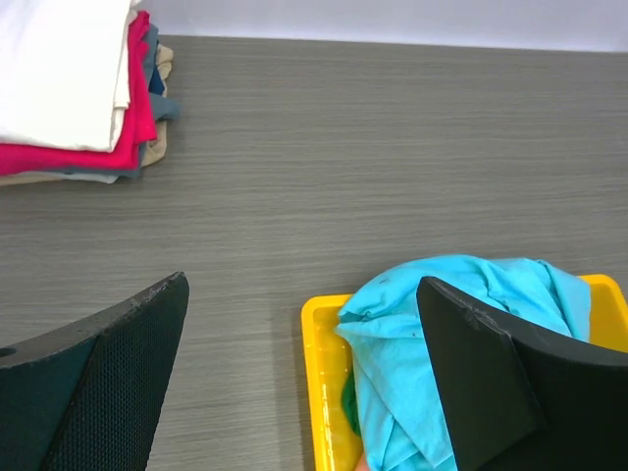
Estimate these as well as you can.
Q1. in the picture how much farther away the spot at x=29, y=59 is than the spot at x=528, y=393
Use inches.
A1. 12.7

Q2. Please give distance of the spot at x=568, y=37 from the spot at x=29, y=59. Use inches.
A2. 32.9

Q3. what depth is the spot at x=26, y=161 at
Use inches.
A3. 15.4

Q4. From the camera's point of view, which is nearer: the spot at x=174, y=311 or the spot at x=481, y=166?
A4. spot at x=174, y=311

Q5. Check if the spot at x=95, y=268 is closer to camera than the spot at x=568, y=37.
A5. Yes

Q6. The spot at x=26, y=161 to the spot at x=174, y=311, how far, in inches?
A6. 14.7

